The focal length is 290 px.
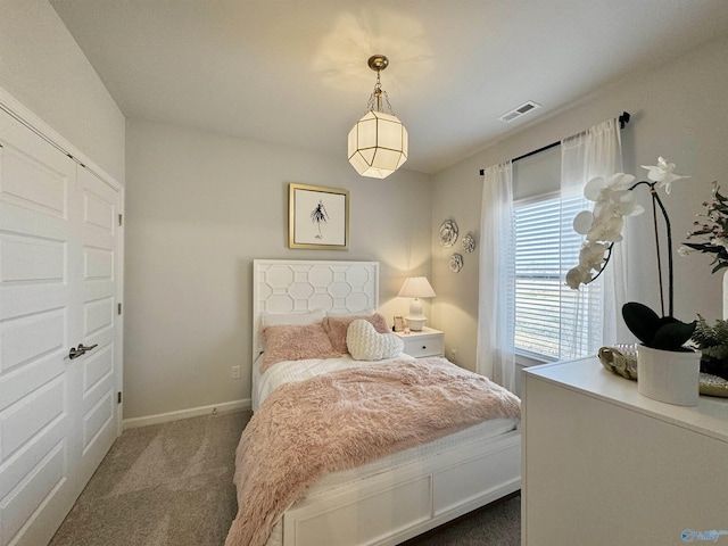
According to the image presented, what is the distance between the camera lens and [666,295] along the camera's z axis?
1.99m

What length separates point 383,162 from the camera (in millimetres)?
1744

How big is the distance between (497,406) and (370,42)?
226 cm

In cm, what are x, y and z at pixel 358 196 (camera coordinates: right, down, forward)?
(-6, -92, 349)

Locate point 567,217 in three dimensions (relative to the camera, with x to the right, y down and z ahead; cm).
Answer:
(165, -45, 237)

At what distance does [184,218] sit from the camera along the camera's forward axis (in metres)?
2.74

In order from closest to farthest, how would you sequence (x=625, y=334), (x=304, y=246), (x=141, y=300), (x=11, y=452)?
(x=11, y=452)
(x=625, y=334)
(x=141, y=300)
(x=304, y=246)

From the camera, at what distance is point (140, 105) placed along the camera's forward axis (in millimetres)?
2385

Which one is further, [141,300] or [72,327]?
[141,300]

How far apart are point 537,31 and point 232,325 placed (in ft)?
10.6

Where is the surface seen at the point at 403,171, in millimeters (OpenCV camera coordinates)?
(508, -1319, 3770)

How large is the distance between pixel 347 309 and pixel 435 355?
115 centimetres

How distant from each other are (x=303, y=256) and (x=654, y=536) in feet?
9.87

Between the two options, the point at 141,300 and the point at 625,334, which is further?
the point at 141,300

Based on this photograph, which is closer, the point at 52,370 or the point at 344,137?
the point at 52,370

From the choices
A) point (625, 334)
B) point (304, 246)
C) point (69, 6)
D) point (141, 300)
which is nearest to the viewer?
point (69, 6)

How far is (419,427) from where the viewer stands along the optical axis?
147cm

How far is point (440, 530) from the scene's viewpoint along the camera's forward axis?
60.7 inches

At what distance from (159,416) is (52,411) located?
1.28 meters

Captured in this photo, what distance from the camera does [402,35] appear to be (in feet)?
5.49

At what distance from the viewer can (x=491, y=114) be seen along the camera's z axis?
2.49 m

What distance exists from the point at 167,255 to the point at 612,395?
315 cm

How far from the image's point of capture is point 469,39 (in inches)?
66.8
